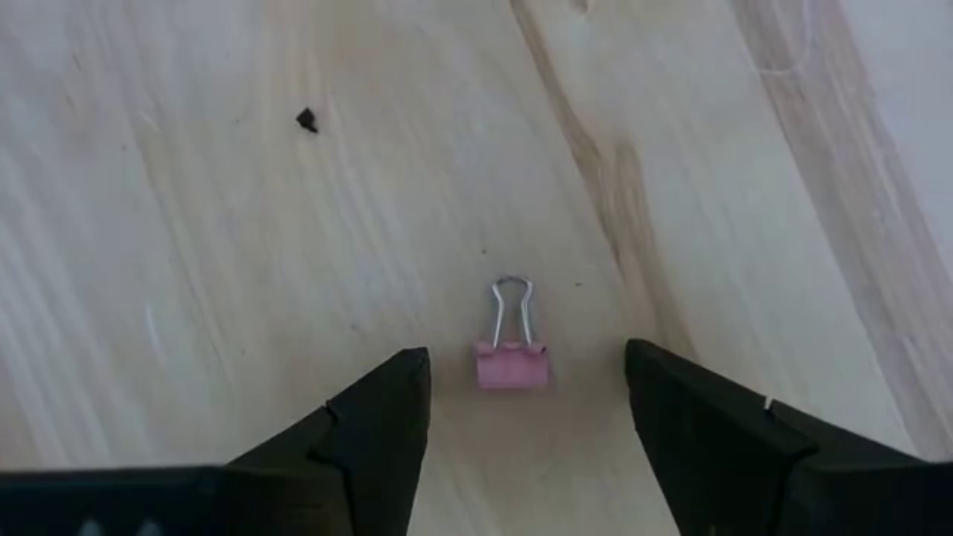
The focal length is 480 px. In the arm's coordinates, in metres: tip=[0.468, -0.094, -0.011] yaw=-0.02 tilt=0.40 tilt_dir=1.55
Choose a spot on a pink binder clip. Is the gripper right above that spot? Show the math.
Pink binder clip: at (512, 362)
Where the gripper would land: (525, 357)
Gap right in the image ~ -0.003 m
Gap up in the image ~ -0.001 m
Image right, in the arm's axes = (cos(yaw), sin(yaw)) = (cos(-0.02), sin(-0.02)) = (1.000, -0.020)
Image up, in the arm's axes = (-sin(yaw), cos(yaw)) = (0.020, 1.000)
Move = gap right * image right + gap up * image up = -0.003 * (1.000, -0.020) + (-0.001) * (0.020, 1.000) = (-0.003, -0.001) m
Goal = tip + move = (0.468, -0.094) + (-0.003, -0.001) = (0.465, -0.095) m
Distance to move = sqrt((-0.003)**2 + (-0.001)**2) = 0.003 m
Lined up (within 0.02 m)? 0.003 < 0.02, so yes
